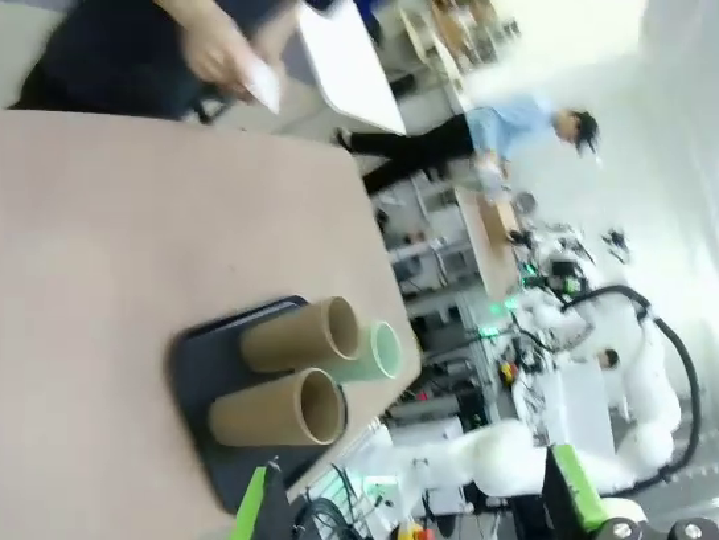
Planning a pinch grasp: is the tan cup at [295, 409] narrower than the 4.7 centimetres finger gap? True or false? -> False
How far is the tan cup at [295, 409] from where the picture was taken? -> 49.5 centimetres from the camera.
